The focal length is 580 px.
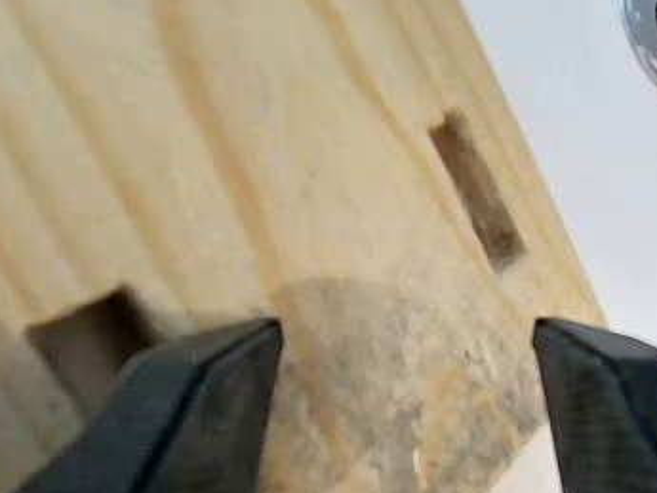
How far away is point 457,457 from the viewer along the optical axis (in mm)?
114

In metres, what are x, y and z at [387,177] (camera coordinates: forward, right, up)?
(0.122, 0.013, 0.014)

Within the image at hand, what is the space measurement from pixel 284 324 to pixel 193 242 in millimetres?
21

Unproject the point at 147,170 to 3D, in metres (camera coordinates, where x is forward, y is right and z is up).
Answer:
(0.098, -0.028, 0.012)

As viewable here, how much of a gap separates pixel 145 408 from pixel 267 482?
0.037 meters

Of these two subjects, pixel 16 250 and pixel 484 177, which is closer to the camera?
pixel 16 250

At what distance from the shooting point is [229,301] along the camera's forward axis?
0.100 meters

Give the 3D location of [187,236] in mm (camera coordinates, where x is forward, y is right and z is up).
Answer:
(98, -23, 1)

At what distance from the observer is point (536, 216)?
0.470 ft

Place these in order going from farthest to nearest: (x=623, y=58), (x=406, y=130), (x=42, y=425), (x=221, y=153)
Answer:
1. (x=623, y=58)
2. (x=406, y=130)
3. (x=221, y=153)
4. (x=42, y=425)

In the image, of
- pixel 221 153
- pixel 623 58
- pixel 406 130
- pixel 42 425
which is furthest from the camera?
pixel 623 58

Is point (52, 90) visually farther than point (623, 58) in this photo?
No

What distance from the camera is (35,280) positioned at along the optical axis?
86mm

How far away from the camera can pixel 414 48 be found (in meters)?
0.133

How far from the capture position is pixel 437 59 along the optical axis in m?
0.136

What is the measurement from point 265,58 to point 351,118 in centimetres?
2.0

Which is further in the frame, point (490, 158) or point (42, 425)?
point (490, 158)

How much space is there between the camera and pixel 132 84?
3.92 inches

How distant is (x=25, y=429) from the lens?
8.1 centimetres

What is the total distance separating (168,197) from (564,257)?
10.0 cm

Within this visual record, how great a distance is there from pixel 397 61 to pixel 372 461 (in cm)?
8.4

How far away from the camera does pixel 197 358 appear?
76 millimetres
